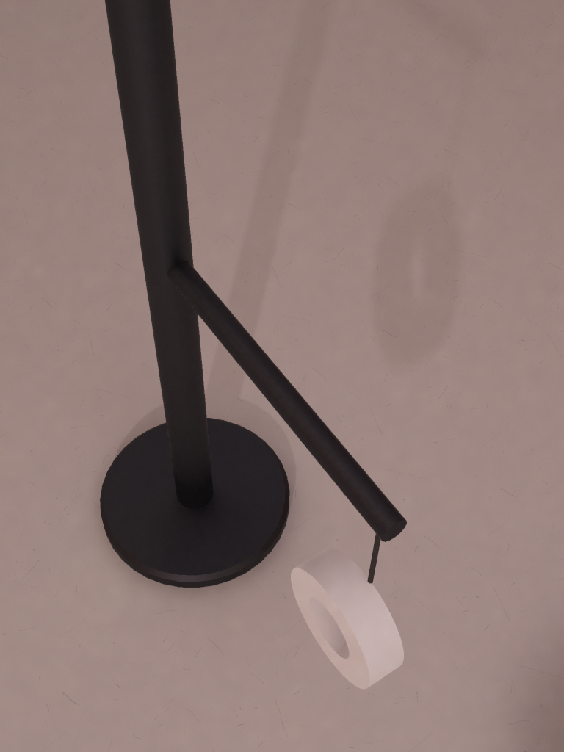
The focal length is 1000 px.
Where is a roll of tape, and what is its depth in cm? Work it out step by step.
Position in the image: (350, 614)
Edges: (311, 557), (383, 676)
Apparent size = sqrt((383 - 311)^2 + (676 - 557)^2) = 139 px
Actual size: about 6.1 cm
Depth = focal length * actual size / apparent size = 1000 * 6.1 / 139 = 43.9 cm
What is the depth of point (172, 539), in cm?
63.6
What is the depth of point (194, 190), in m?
0.852
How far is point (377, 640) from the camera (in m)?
0.435
